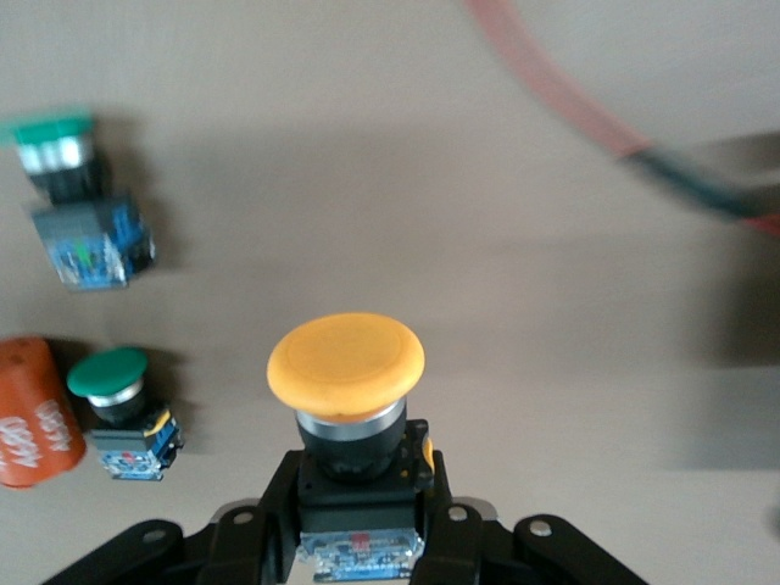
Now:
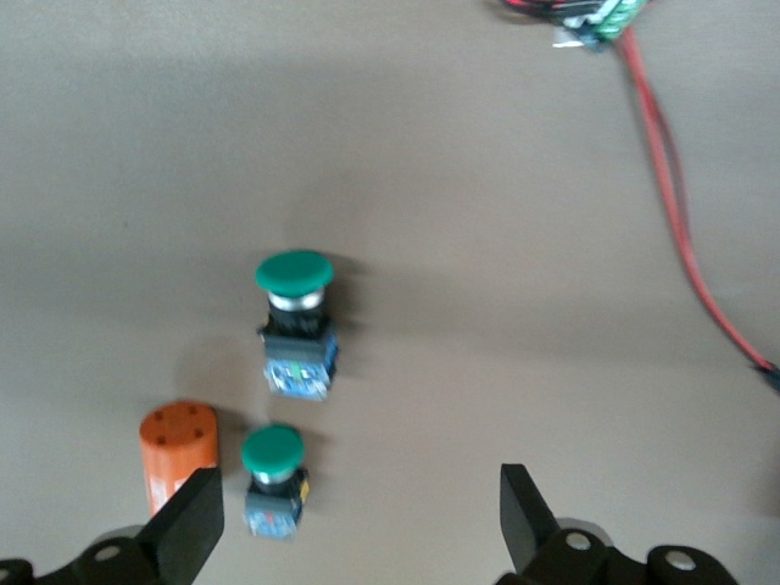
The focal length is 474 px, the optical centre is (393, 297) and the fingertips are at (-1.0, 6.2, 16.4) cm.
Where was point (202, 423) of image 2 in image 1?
[28, 352]
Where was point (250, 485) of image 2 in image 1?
[98, 421]
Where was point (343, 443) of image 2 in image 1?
[197, 358]
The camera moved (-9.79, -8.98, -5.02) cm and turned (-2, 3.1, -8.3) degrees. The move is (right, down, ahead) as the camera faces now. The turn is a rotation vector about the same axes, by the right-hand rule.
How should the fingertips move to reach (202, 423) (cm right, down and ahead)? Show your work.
Same point in image 1: (28, 352)
Lens distortion: small
With the camera's turn undone = (28, 352) rotated by (2, -3.1, 8.3) degrees = (-17, 280)
Disparity in x = -17 - 202 = -219 px
Pixels from centre = -17 - 393 = -410 px
Depth = (focal length × move right - pixels from centre × move ahead) / disparity = (474 × (-9.79) - (-410) × (-5.02)) / (-219) = (-4640.46 - 2058.2) / (-219) = -6698.66 / (-219) = 30.6 cm
Right of the camera = (x - centre x) × depth / focal length = (202 - 393) × 30.6 / 474 = -12.3 cm
Down from the camera = (y - centre y) × depth / focal length = (423 - 297) × 30.6 / 474 = 8.1 cm
From the fingertips = (right, down, depth) - fingertips = (-12.3, 8.1, 30.6) - (-1.0, 6.2, 16.4) = (-11.3, 1.9, 14.2) cm
If I closed now, would that point be between the fingertips? no
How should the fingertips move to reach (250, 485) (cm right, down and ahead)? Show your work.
Same point in image 1: (98, 421)
Lens distortion: small
With the camera's turn undone = (98, 421) rotated by (2, -3.1, 8.3) degrees = (49, 361)
Disparity in x = 49 - 250 = -201 px
Pixels from centre = 49 - 393 = -344 px
Depth = (focal length × move right - pixels from centre × move ahead) / disparity = (474 × (-9.79) - (-344) × (-5.02)) / (-201) = (-4640.46 - 1726.88) / (-201) = -6367.34 / (-201) = 31.7 cm
Right of the camera ≈ -9.7 cm
Down from the camera ≈ 12.7 cm
From the fingertips = (right, down, depth) - fingertips = (-9.7, 12.7, 31.7) - (-1.0, 6.2, 16.4) = (-8.7, 6.5, 15.3) cm
If I closed now, would that point be between the fingertips? no
